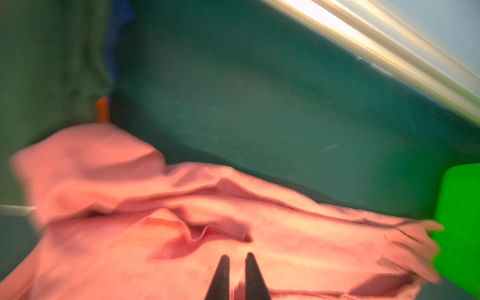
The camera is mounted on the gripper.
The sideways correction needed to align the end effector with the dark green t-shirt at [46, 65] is 11.7 centimetres to the left.
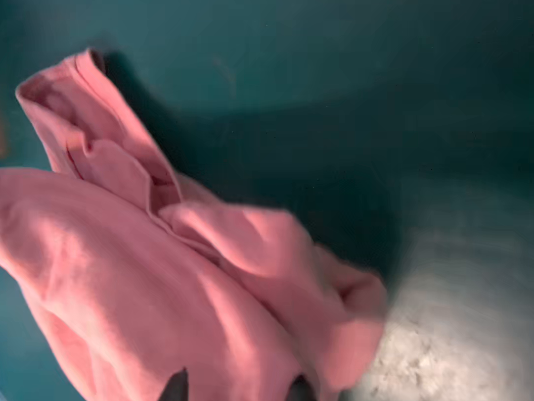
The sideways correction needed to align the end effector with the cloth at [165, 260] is 2.3 centimetres to the left.
